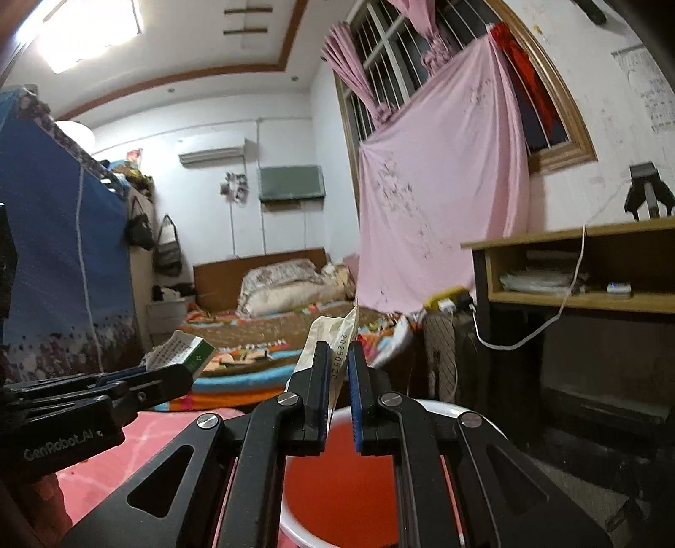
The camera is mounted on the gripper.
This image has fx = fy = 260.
Relative to the camera, the spot at x=303, y=158 sits at a depth of 2.84m.
Relative to the camera, the spot at x=190, y=257 sits at a depth of 2.44m.
Relative to the camera, the spot at x=225, y=93 sits at a depth of 2.47m.
Relative to the camera, the spot at x=171, y=107 sits at a depth of 2.28m.
Relative to the camera, the spot at x=271, y=305 sits at a depth of 2.04m.
Relative to the camera, the spot at x=438, y=146 sits at a depth of 1.08m.
The estimated depth of the spot at x=160, y=143 from the camera is 2.27m.
